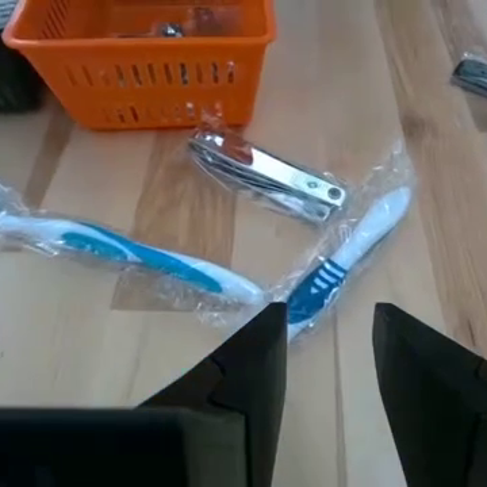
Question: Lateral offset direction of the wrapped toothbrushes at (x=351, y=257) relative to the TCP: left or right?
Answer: right

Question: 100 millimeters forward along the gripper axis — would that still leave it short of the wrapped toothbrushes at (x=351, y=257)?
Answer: no

